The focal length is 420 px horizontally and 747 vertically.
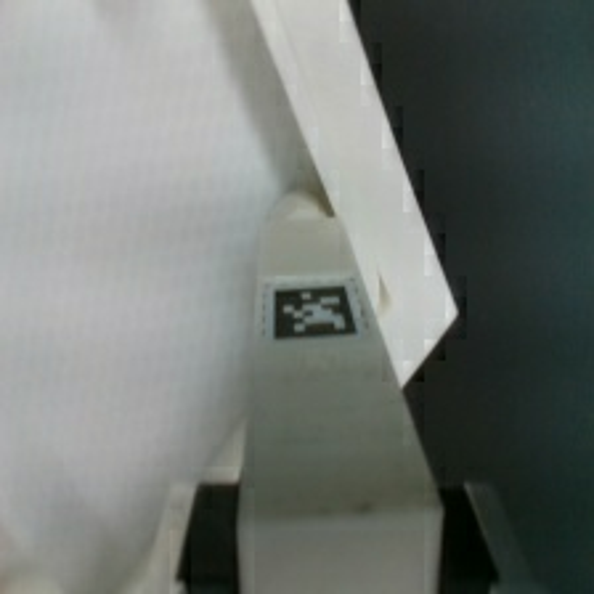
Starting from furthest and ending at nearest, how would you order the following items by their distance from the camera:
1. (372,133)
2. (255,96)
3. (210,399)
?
(210,399) → (255,96) → (372,133)

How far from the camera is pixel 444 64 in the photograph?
7.18 inches

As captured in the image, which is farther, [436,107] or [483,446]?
[483,446]

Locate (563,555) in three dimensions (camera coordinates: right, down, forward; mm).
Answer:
(145, 82, 231)

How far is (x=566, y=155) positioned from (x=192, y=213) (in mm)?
171

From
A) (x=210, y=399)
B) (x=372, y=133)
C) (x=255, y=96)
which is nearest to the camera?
(x=372, y=133)

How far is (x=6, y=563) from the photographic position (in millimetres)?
200

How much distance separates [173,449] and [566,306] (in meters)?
0.195

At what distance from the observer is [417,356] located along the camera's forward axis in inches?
6.83

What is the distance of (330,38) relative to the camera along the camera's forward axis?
149 millimetres

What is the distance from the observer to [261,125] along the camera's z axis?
0.179m

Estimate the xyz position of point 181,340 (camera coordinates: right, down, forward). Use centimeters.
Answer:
(-5.5, 1.2, 19.1)

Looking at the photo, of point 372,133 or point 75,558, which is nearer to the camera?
point 372,133

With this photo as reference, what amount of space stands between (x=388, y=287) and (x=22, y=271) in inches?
6.08

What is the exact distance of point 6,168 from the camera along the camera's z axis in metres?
0.172

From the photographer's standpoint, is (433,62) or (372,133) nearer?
(372,133)

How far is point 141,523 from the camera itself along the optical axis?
204mm

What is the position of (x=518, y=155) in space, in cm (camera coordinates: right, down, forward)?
(9.9, -3.5, 19.2)

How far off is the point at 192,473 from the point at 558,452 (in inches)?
7.39

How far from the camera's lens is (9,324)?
0.599 ft

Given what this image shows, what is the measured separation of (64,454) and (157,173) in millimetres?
87

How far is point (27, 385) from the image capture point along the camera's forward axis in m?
0.188
